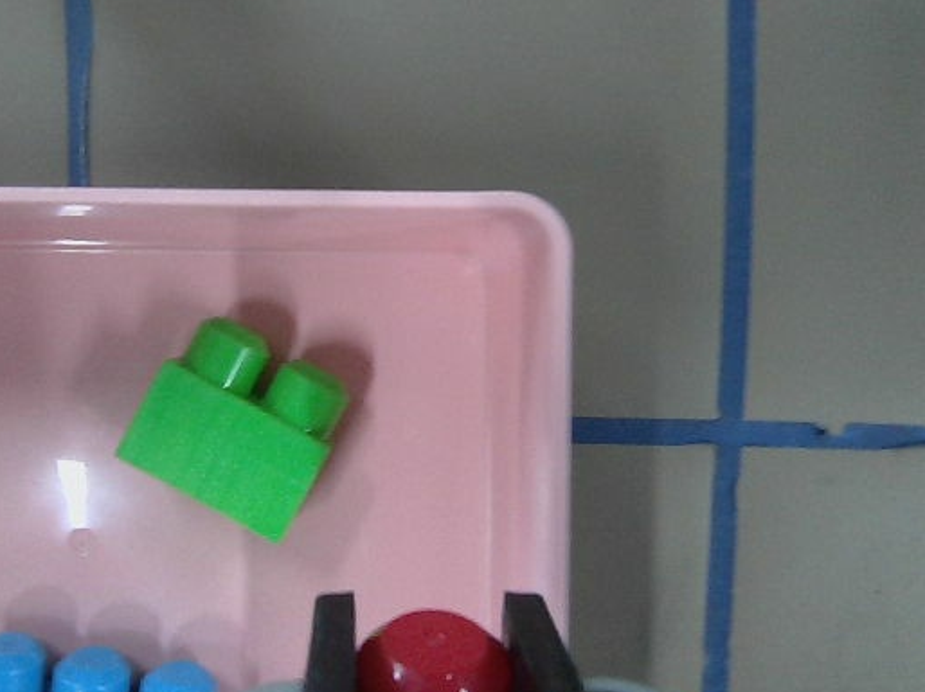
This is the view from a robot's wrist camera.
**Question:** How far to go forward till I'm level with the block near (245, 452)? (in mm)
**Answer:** 123 mm

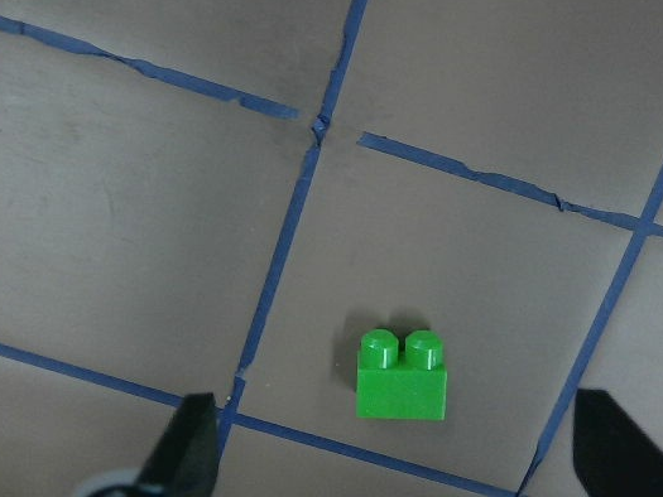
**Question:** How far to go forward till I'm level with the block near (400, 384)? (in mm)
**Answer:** 241 mm

